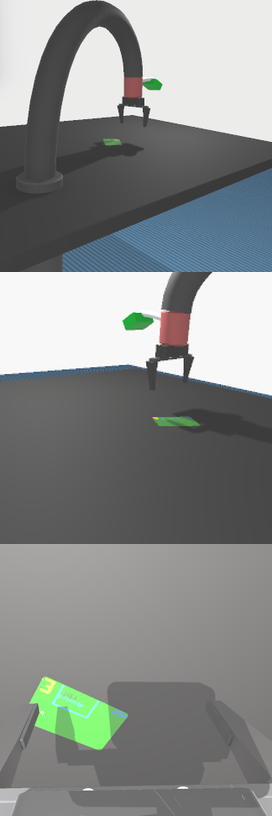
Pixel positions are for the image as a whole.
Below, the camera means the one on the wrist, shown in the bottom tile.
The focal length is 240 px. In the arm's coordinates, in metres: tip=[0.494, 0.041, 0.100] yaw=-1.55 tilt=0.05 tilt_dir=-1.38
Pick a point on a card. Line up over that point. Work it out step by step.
Card: at (75, 714)
Going straight down, the gripper lands at: (114, 664)
Offset right in the image ≈ -0.036 m
Offset up in the image ≈ -0.050 m
Image right, in the arm's axes = (cos(yaw), sin(yaw)) = (cos(-1.55), sin(-1.55)) = (0.021, -1.000)
Image up, in the arm's axes = (-sin(yaw), cos(yaw)) = (1.000, 0.021)
Move = offset right · image right + offset up · image up = -0.036 · (0.021, -1.000) + (-0.050) · (1.000, 0.021) = (-0.051, 0.035) m
Goal = tip + move = (0.494, 0.041) + (-0.051, 0.035) = (0.443, 0.076) m
Length of the move = √((-0.051)² + 0.035²) = 0.062 m
Lined up before moving (within 0.02 m)? 0.062 ≥ 0.02, so no
